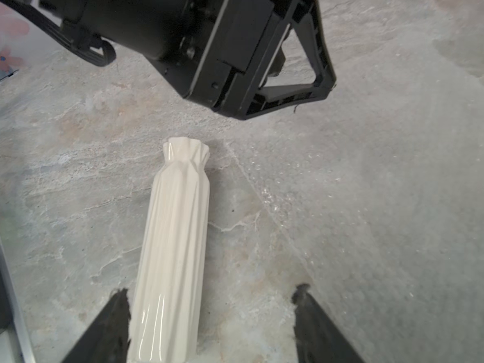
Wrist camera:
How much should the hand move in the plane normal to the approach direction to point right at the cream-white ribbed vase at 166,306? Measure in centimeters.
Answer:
left by 5.1 centimeters; down by 12.4 centimeters
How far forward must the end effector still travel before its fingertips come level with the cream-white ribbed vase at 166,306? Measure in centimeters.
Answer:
around 9.0 centimeters
